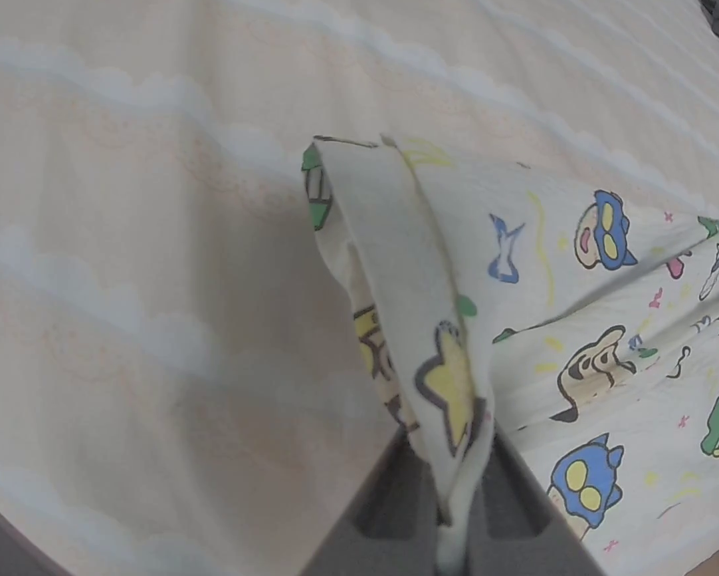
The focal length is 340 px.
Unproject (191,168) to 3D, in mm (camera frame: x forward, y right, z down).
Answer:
(121, -64, -41)

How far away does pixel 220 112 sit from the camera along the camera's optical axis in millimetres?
126

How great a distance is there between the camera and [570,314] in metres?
0.109

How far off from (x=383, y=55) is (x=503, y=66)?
72mm

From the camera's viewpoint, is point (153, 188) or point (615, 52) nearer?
point (153, 188)

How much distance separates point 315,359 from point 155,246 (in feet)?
0.222

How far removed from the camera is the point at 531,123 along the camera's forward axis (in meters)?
0.152

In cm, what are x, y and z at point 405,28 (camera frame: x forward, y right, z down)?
(14.7, 1.8, -13.3)

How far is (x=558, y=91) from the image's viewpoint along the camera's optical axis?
0.160m

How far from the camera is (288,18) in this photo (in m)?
0.137

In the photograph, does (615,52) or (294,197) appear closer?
(294,197)

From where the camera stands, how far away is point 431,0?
0.154 m

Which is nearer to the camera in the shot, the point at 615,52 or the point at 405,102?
the point at 405,102

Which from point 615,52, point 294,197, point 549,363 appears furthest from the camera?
point 615,52

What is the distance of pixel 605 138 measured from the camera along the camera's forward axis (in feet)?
0.528

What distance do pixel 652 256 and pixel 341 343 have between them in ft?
0.472

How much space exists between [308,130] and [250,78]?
0.036 meters

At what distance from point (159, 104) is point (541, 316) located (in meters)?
0.167

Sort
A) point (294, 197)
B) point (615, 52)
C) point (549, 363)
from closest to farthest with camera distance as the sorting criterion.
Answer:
point (549, 363)
point (294, 197)
point (615, 52)

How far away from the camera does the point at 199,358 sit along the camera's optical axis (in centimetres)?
11.5

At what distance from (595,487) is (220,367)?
14.9cm

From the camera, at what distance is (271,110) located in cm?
13.0

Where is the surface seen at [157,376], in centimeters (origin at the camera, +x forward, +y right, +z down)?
(11.2, -6.8, 3.1)
